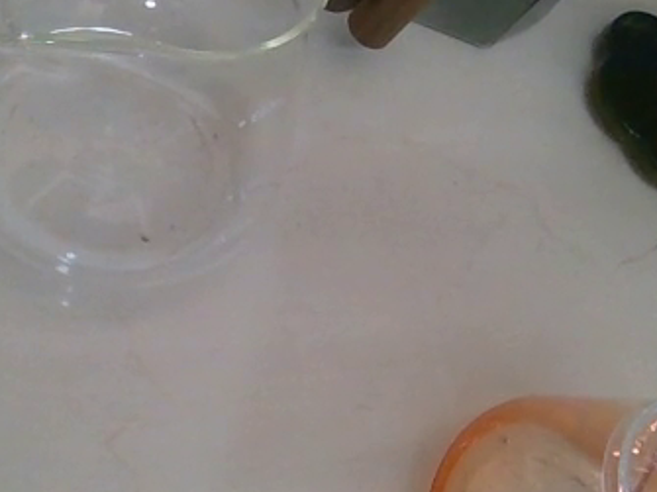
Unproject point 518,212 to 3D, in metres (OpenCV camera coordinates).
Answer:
(0.077, -0.013, 0.326)

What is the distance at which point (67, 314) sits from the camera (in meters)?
0.236

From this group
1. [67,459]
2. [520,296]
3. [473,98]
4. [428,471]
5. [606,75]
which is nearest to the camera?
[67,459]

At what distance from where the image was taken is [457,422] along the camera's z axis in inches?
10.96

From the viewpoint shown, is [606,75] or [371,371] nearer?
[371,371]

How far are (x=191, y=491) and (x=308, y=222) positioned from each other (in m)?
0.105

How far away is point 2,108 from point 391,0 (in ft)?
0.468

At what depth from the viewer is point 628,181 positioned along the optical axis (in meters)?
0.358

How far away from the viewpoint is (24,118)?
254mm

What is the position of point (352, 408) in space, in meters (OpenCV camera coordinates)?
(0.008, 0.056, 0.264)

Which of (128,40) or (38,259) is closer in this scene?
(38,259)

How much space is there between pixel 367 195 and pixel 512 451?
10.8 cm

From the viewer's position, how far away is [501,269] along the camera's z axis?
1.022 feet

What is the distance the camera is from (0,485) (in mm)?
210

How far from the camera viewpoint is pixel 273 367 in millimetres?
257

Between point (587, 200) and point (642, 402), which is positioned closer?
point (642, 402)

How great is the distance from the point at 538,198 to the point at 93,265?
187mm

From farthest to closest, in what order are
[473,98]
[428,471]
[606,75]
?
[606,75], [473,98], [428,471]

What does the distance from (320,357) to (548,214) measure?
0.125 metres

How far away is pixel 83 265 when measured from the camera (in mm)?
244

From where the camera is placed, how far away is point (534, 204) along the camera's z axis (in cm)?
33.1

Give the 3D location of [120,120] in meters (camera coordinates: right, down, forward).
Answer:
(-0.073, -0.044, 0.269)

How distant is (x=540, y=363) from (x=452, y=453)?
0.188ft
